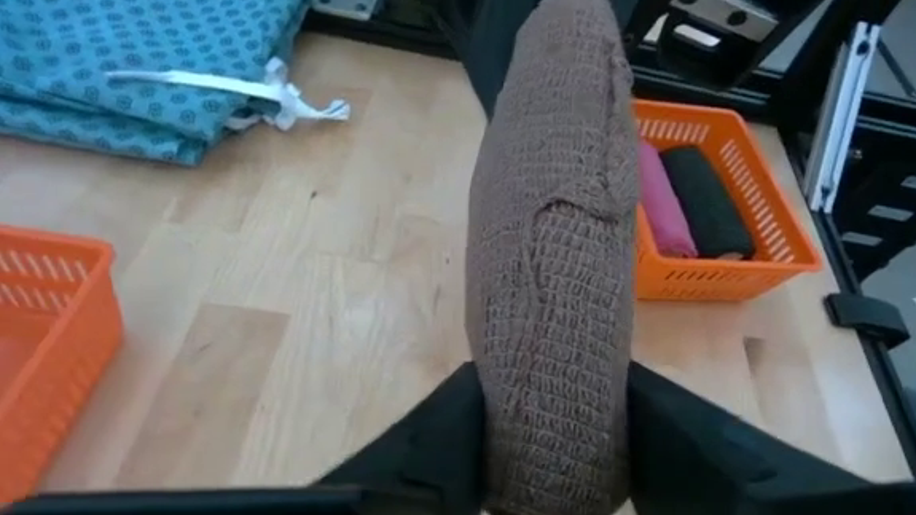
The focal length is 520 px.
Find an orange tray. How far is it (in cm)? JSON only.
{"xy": [59, 289], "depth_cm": 25.2}
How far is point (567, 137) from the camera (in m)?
0.092
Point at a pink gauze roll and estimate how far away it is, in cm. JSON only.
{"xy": [665, 216], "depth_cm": 33.2}
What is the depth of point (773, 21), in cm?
17.9
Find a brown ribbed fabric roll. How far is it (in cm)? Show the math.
Location: (555, 177)
Endpoints: (467, 258), (632, 264)
Size in pixels = √((632 − 467)² + (264 − 258)²) = 165 px
True size ≈ 3.0 cm
Distance from the camera = focal length × true size ÷ size in pixels = 520 × 3.0 ÷ 165 = 9.5 cm
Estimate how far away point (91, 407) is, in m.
0.247
